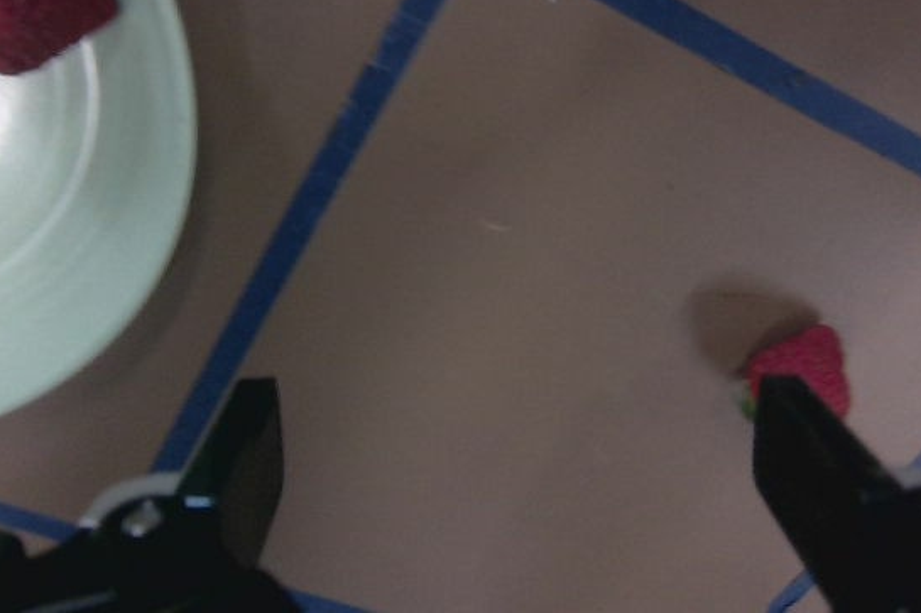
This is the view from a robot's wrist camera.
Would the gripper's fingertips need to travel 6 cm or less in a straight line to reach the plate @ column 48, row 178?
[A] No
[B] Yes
A
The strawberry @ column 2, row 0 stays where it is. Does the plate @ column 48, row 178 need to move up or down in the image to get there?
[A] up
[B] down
A
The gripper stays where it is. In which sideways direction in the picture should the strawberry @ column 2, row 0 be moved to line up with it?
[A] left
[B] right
B
